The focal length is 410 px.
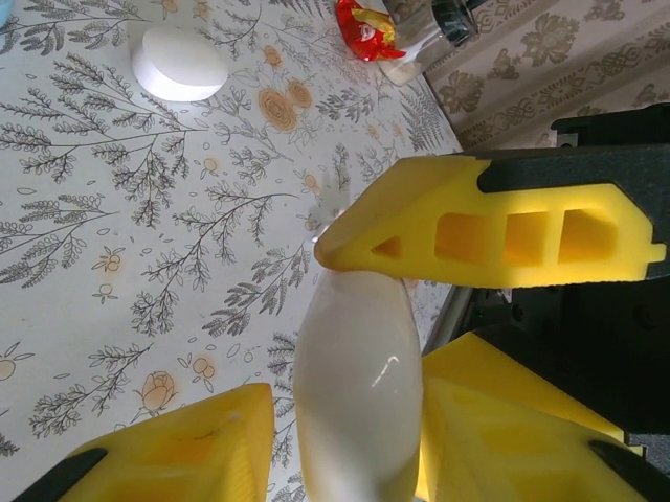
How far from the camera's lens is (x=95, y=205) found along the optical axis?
0.695 feet

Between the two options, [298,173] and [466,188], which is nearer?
[466,188]

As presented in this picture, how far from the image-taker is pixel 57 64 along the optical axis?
0.718 ft

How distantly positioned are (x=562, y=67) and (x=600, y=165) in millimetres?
609

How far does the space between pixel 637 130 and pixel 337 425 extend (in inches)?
4.00

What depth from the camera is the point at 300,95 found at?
0.37 m

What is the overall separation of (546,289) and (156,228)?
20.1 centimetres

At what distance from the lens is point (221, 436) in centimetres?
6.7

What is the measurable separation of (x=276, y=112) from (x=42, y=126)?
0.17 metres

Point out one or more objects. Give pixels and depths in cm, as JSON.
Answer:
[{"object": "white pebble-like charging case", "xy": [357, 387], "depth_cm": 6.7}, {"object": "white puck-shaped case", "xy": [178, 62], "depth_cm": 24.7}]

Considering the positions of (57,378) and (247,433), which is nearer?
(247,433)

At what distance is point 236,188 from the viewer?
0.931ft

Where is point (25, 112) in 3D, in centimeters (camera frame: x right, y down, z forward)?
(-15.6, -6.9, 20.1)

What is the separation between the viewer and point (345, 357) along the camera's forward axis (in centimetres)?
6.9

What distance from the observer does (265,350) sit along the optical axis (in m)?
0.26

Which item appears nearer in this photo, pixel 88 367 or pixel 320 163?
pixel 88 367

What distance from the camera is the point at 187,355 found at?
224 mm

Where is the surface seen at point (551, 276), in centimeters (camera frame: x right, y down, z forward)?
(4.2, 0.5, 8.0)
